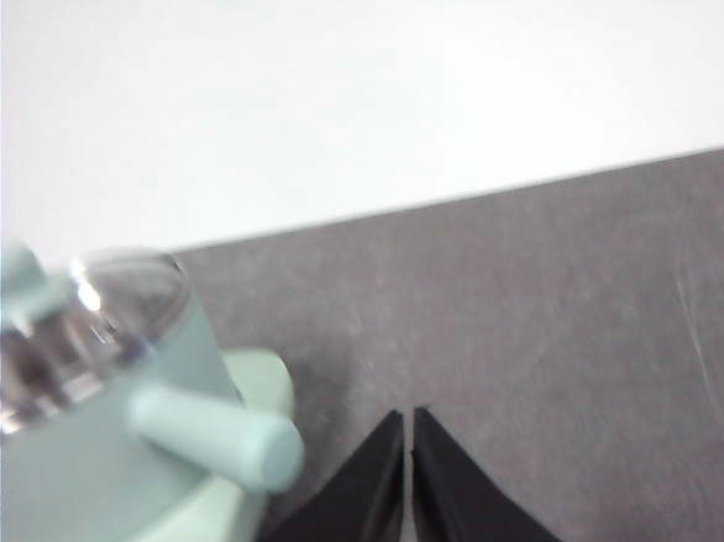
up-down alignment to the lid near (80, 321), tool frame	down: 0.046 m
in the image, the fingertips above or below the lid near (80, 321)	below
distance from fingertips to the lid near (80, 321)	0.238 m
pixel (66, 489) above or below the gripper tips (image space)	below
